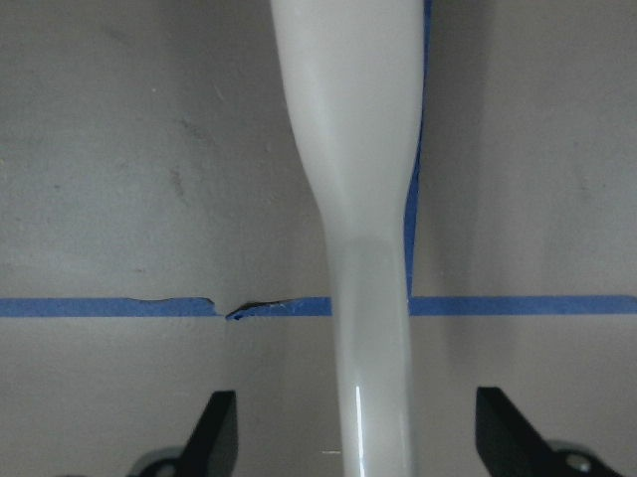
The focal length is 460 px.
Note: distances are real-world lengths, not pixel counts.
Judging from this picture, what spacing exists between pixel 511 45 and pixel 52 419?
27.5 centimetres

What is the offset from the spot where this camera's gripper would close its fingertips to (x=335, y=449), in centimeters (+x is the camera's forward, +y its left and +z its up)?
(8.4, 0.5, -5.4)

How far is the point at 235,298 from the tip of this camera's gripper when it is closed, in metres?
0.08

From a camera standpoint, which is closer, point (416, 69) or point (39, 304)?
point (416, 69)

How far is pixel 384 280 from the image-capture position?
0.449ft

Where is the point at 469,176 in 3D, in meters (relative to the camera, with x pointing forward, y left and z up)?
(0.184, -0.058, 0.024)

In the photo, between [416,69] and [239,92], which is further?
[239,92]

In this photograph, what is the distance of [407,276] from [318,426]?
0.10 m

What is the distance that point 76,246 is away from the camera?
0.20 meters

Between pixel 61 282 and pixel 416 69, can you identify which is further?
pixel 61 282

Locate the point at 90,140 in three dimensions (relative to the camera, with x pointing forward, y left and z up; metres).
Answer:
(0.180, 0.092, 0.037)

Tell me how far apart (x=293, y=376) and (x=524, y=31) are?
0.18 meters

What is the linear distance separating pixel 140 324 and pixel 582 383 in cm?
21.4

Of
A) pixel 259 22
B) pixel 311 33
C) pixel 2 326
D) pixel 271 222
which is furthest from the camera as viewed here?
pixel 2 326

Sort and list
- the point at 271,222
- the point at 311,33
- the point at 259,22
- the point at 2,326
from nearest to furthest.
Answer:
the point at 311,33, the point at 259,22, the point at 271,222, the point at 2,326

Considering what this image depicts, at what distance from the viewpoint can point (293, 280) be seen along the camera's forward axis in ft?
0.67

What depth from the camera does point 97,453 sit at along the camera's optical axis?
24.6 centimetres

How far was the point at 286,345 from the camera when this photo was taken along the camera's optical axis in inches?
8.55

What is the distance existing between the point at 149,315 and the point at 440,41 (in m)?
0.17

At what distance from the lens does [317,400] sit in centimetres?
23.1

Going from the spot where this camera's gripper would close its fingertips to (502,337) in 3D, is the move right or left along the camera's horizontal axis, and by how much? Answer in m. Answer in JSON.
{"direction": "right", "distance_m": 0.072}

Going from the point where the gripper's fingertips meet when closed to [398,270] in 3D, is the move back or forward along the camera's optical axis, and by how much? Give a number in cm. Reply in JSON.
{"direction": "back", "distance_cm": 2.1}

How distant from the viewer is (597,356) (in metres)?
0.22

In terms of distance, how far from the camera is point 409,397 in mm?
147

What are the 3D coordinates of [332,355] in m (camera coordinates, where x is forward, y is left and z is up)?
(0.219, -0.004, -0.057)

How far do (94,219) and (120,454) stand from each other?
137 millimetres

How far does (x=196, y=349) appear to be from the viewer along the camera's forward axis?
0.718 ft
